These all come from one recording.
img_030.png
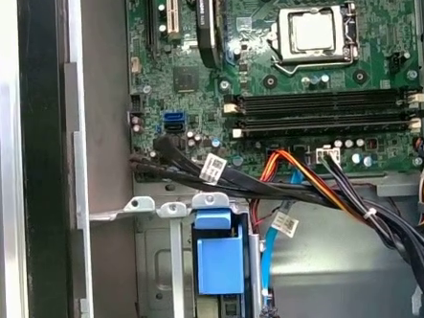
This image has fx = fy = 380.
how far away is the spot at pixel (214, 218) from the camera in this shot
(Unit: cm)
17.5 cm
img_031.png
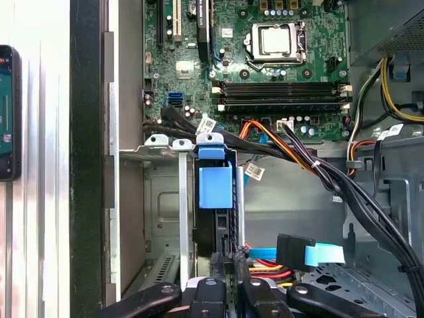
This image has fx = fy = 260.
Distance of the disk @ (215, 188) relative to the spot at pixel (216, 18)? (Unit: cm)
24.2 cm
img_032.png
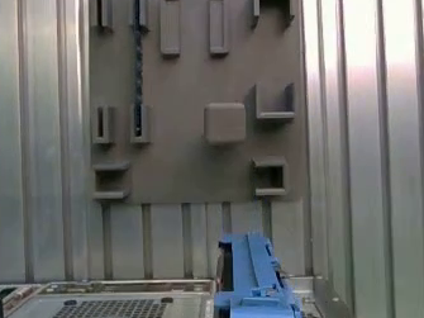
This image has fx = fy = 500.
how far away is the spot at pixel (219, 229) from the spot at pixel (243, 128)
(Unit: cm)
17.1 cm
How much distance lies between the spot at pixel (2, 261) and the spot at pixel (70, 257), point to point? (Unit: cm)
6.8 cm
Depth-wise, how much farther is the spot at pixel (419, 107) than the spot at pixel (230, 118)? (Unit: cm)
13.8 cm
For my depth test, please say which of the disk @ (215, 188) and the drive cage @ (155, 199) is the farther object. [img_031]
The drive cage
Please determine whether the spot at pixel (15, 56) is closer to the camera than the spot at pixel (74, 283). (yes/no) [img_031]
No
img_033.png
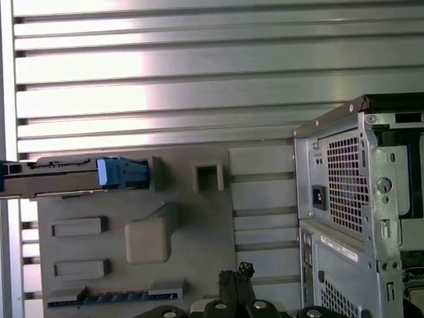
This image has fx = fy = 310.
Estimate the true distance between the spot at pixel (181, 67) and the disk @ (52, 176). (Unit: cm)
20.8 cm
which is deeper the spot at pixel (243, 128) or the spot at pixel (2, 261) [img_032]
The spot at pixel (2, 261)
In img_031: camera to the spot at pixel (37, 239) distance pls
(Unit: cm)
32.2 cm
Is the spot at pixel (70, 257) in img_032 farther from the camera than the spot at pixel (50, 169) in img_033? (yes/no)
Yes
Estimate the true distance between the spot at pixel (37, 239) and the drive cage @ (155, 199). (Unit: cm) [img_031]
15.6 cm
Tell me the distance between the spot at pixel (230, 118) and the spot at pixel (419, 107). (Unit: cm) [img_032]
23.8 cm
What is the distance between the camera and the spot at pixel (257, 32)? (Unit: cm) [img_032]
48.0 cm
